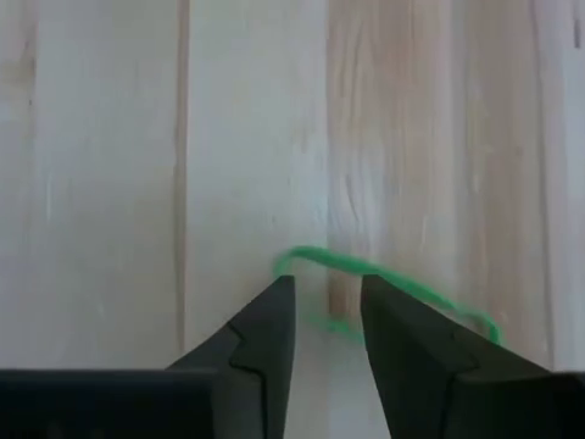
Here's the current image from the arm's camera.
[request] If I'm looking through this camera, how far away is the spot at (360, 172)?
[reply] 12.8 cm
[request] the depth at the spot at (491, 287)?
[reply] 13.2 cm
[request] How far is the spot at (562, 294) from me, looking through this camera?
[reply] 13.5 cm
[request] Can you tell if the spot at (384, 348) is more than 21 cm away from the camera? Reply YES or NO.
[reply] NO
